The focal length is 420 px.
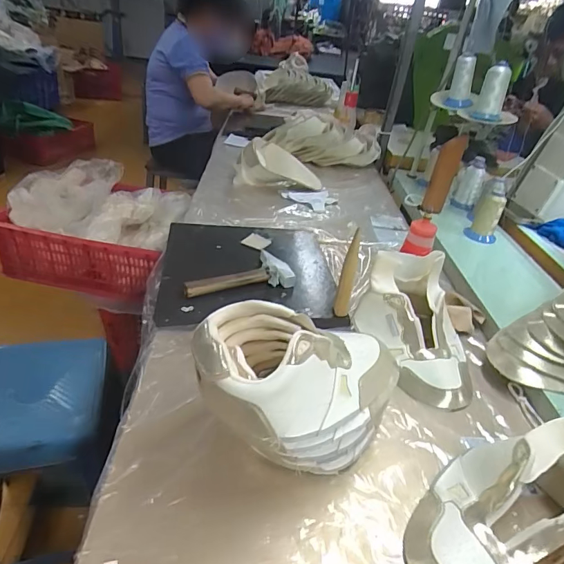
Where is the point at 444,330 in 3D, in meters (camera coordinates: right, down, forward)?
(0.243, 0.073, 0.634)

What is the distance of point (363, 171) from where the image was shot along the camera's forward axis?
4.320 feet

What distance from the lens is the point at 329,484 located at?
45.7 cm

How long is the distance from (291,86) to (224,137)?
0.73m

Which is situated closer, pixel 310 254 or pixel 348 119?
pixel 310 254

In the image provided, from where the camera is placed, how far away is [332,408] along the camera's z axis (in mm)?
403

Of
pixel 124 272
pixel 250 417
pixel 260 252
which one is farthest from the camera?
pixel 124 272

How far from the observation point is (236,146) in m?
1.40

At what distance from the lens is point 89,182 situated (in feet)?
4.37

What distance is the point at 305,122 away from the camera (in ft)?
4.09

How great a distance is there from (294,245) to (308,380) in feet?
1.57

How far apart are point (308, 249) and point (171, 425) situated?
1.468ft

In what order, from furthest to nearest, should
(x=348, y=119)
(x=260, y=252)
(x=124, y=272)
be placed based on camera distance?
(x=348, y=119) → (x=124, y=272) → (x=260, y=252)

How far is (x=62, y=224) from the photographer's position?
123.7 centimetres

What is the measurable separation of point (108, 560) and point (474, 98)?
43.15 inches

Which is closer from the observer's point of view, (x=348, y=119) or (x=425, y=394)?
(x=425, y=394)

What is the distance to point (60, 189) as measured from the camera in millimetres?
1342

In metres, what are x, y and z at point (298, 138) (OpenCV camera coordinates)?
(0.049, -0.430, 1.267)

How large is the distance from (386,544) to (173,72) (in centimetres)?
158.1

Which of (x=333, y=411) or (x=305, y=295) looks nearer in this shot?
(x=333, y=411)

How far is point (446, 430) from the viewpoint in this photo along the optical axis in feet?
1.76

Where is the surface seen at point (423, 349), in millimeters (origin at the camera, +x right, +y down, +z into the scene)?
(201, 96, 601)

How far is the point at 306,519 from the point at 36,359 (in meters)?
0.70
